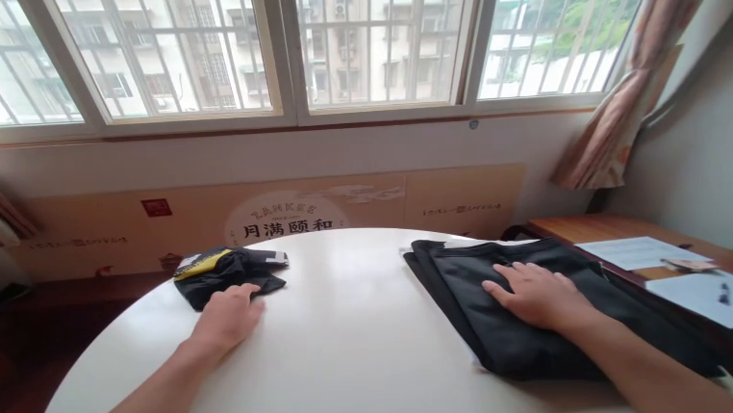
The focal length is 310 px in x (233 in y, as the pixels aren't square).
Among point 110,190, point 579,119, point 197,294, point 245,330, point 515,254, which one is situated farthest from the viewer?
point 579,119

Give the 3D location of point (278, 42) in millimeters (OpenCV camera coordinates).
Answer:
(-324, -748, 1202)

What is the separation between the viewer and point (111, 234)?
1.256 meters

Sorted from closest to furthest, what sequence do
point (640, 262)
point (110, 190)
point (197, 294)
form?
point (197, 294)
point (640, 262)
point (110, 190)

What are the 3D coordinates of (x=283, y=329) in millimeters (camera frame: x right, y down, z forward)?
(-126, 249, 418)

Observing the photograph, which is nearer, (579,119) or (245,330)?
(245,330)

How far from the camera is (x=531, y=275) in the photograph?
1.465ft

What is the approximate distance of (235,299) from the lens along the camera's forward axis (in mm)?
388

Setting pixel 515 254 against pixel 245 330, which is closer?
pixel 245 330

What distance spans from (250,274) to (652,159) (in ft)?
6.493

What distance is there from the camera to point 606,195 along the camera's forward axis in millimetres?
1837

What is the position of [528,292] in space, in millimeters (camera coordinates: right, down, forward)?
(198, 145, 391)

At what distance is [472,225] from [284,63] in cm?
131.1

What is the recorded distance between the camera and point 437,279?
0.490m

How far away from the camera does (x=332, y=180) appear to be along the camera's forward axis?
141.0cm

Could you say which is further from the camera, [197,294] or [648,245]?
[648,245]

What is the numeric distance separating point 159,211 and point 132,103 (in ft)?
2.481

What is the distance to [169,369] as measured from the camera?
0.267 meters

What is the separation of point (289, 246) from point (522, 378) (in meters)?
0.517

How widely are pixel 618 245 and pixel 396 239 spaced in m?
1.020

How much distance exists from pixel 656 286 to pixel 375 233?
0.853 metres

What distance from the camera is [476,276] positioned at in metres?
0.482

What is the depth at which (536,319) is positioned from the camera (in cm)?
36.3
